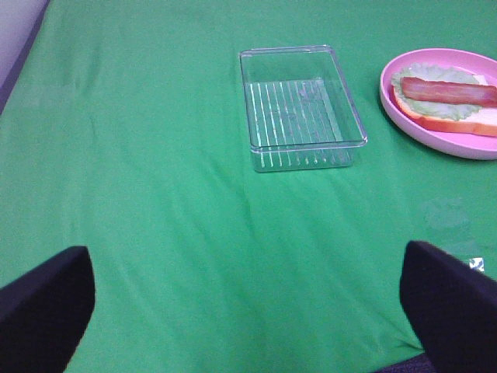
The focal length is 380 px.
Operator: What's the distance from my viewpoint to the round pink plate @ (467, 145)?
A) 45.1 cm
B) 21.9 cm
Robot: A) 45.1 cm
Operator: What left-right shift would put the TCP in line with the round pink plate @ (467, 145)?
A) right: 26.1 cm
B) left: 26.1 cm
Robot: A) right: 26.1 cm
